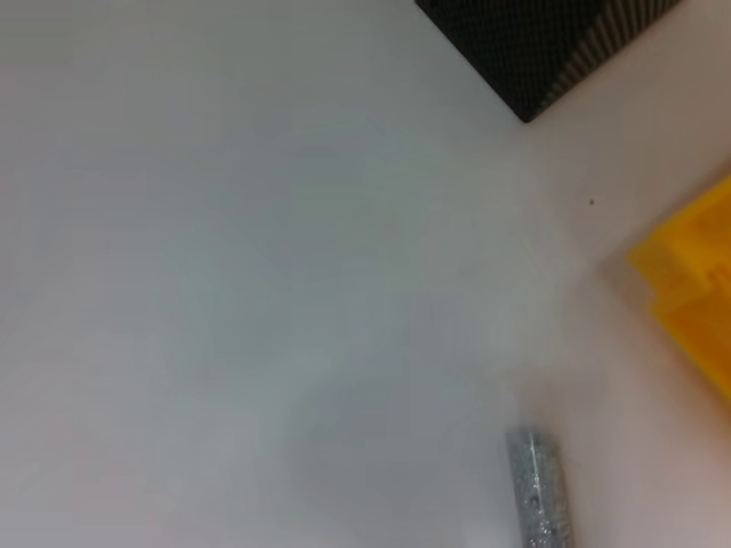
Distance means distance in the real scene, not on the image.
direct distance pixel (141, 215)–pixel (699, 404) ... 17.2 centimeters
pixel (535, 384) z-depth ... 20.1 centimeters
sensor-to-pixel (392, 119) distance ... 21.4 centimeters
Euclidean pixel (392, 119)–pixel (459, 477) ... 10.9 centimeters
